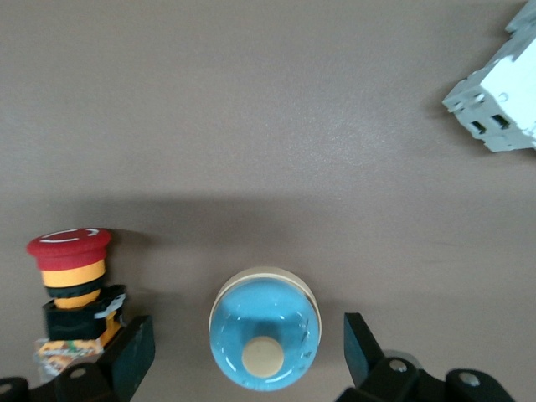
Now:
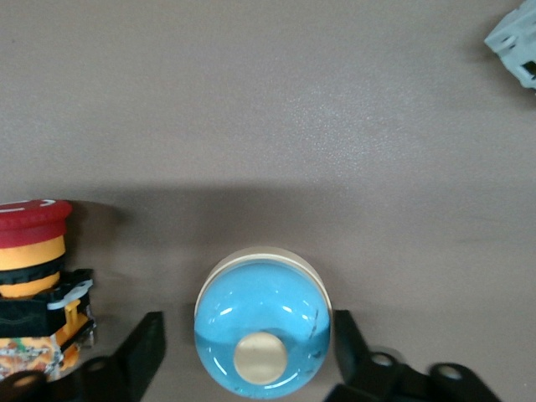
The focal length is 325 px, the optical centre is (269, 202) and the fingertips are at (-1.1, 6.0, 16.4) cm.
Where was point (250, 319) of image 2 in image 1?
[254, 327]
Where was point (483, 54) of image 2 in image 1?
[442, 112]
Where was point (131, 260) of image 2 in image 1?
[157, 277]
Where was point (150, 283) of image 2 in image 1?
[172, 296]
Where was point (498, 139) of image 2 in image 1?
[455, 179]
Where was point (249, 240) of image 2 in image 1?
[253, 261]
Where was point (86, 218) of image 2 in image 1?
[121, 242]
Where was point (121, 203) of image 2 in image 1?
[150, 230]
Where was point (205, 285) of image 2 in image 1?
[218, 298]
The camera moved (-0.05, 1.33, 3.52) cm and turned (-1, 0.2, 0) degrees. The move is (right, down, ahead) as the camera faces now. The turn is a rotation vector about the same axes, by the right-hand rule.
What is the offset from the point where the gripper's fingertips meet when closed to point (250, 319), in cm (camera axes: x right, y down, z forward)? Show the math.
Same point in image 1: (254, 327)
Lens distortion: small
Without the rotation = (254, 327) rotated by (1, -0.2, 0) degrees = (253, 321)
Parallax in x = 253 - 250 = 3 px, too small to triangulate
Estimated depth ≈ 12.3 cm
Right of the camera = (x - centre x) × depth / focal length = (250 - 269) × 12.3 / 325 = -0.7 cm
Down from the camera = (y - centre y) × depth / focal length = (319 - 202) × 12.3 / 325 = 4.4 cm
From the fingertips = (right, down, depth) - fingertips = (-0.7, 4.4, 12.3) - (-1.1, 6.0, 16.4) = (0.4, -1.6, -4.1) cm
Between the fingers? no
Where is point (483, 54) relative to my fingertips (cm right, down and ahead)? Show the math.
Same point in image 1: (442, 112)
Lens distortion: small
Without the rotation = (442, 112) rotated by (1, -0.2, 0) degrees = (441, 106)
Parallax in y = 106 - 54 = 52 px
Pixels from centre = 106 - 202 = -96 px
Depth = (focal length × move down - pixels from centre × move ahead) / parallax = (325 × 1.33 - (-96) × 3.52) / 52 = (432.25 - (-337.92)) / 52 = 770.17 / 52 = 14.8 cm
Right of the camera ≈ 9.9 cm
Down from the camera ≈ -6.8 cm
From the fingertips = (right, down, depth) - fingertips = (9.9, -6.8, 14.8) - (-1.1, 6.0, 16.4) = (11.0, -12.8, -1.6) cm
Between the fingers? no
